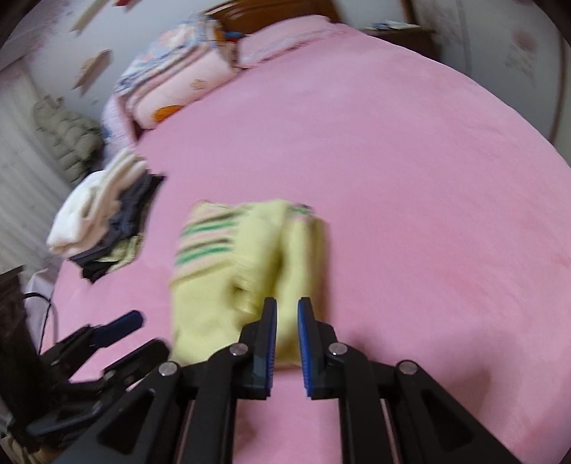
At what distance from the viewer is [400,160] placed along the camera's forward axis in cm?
27.2

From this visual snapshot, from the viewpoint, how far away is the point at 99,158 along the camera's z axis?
143.6 cm

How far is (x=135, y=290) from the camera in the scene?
34.9cm

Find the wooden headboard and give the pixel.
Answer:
(281, 2)

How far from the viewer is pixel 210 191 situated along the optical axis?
415 millimetres

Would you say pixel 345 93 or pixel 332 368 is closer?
pixel 332 368

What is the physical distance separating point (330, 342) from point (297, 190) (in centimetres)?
25.6

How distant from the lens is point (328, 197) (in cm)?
28.6

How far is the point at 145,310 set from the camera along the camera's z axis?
0.998 feet

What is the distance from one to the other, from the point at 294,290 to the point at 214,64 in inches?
46.00

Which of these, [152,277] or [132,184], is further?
[132,184]

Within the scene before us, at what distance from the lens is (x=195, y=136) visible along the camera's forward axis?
65.6cm

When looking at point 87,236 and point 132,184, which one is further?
point 132,184

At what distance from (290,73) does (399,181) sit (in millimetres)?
674

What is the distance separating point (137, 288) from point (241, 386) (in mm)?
387

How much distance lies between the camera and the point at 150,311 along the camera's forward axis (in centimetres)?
29.7

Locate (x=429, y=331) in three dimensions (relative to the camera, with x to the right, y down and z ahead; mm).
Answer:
(119, 81, 151)

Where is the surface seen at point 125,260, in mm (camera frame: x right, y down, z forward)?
(-350, 58, 415)
